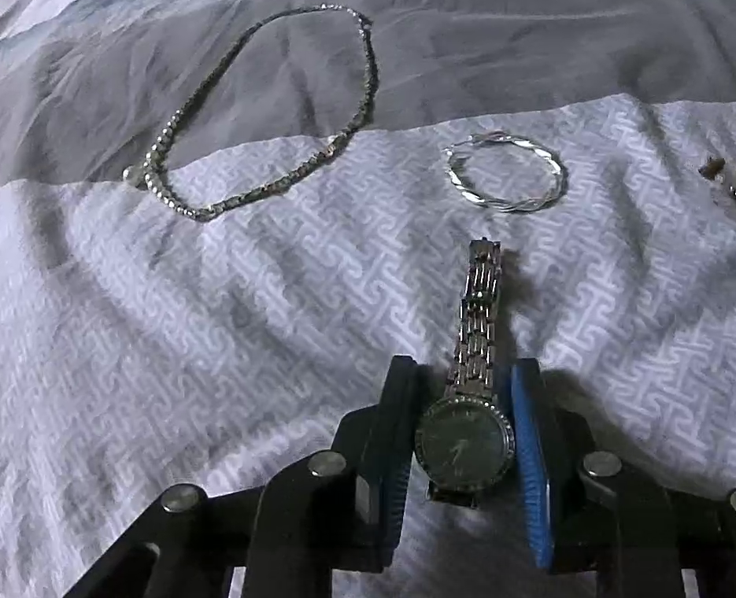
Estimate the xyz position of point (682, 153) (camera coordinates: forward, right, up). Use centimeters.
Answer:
(14.3, 11.3, 5.2)

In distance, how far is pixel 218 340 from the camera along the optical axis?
0.424ft

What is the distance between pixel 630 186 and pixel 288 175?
4.51 inches

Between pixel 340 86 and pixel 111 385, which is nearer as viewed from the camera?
pixel 111 385

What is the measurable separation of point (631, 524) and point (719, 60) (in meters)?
0.232

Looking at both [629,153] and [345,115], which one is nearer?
[629,153]

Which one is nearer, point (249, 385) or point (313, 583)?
point (313, 583)

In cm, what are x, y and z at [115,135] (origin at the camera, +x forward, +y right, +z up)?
(19.4, -12.0, 7.0)

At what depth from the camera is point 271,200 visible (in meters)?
0.154

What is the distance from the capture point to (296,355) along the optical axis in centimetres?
12.4

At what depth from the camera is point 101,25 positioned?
0.276m

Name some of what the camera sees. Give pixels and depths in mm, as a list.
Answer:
- wristwatch [464, 440]: 103 mm
- patterned bedspread [218, 341]: 129 mm

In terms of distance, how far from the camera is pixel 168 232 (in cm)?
15.4

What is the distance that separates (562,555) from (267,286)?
0.101 m

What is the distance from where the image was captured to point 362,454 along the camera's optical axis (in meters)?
0.087

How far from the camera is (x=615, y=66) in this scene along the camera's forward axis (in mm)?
174

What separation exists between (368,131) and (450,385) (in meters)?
0.099

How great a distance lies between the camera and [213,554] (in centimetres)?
7.3
